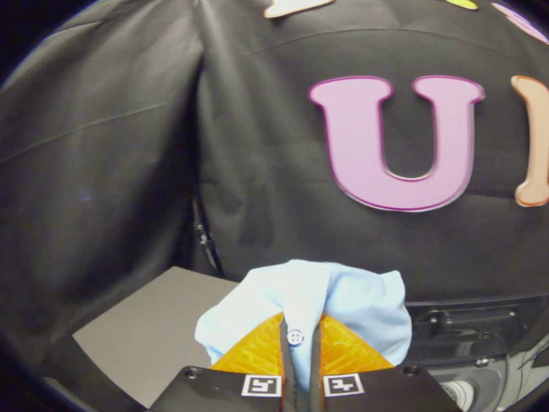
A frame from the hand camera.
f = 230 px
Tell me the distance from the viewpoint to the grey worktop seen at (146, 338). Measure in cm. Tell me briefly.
The grey worktop seen at (146, 338) sits about 25.6 cm away.
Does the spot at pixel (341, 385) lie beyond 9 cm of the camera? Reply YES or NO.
NO.
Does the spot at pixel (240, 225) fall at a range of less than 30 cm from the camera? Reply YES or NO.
NO.
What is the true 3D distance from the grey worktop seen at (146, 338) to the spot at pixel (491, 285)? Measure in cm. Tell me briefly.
About 73.7 cm, straight-line.
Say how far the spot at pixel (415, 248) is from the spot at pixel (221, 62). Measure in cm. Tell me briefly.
Best guess: 68.9 cm.
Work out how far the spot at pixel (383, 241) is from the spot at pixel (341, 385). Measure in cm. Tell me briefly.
The distance is about 45.6 cm.
